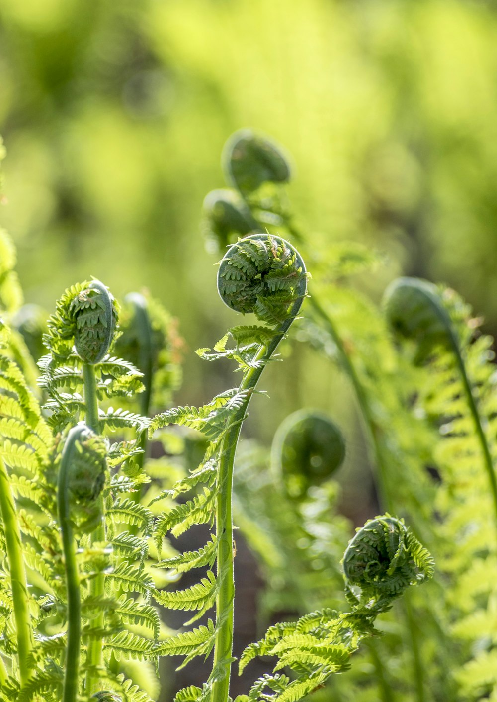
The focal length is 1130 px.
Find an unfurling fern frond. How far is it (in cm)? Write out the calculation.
Position in the image: (219, 420)
Edge pixels: (180, 697), (261, 233)
Apparent size = sqrt((261 - 180)**2 + (697 - 233)**2) = 471 px
Real size ~ 20.8 cm
Depth = focal length * real size / apparent size = 1130 * 20.8 / 471 = 49.9 cm
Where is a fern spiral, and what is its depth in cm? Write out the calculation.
Position in the image: (384, 563)
Edge pixels: (354, 604), (408, 528)
Apparent size = sqrt((408 - 354)**2 + (604 - 528)**2) = 93 px
Real size ~ 4.1 cm
Depth = focal length * real size / apparent size = 1130 * 4.1 / 93 = 49.8 cm
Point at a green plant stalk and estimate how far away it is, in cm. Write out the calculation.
Position in the image: (97, 537)
Edge pixels: (91, 366), (94, 691)
Apparent size = sqrt((94 - 91)**2 + (691 - 366)**2) = 325 px
Real size ~ 14.7 cm
Depth = focal length * real size / apparent size = 1130 * 14.7 / 325 = 51.1 cm
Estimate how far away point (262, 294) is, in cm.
48.4
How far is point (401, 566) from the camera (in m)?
0.49
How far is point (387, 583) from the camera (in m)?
0.49
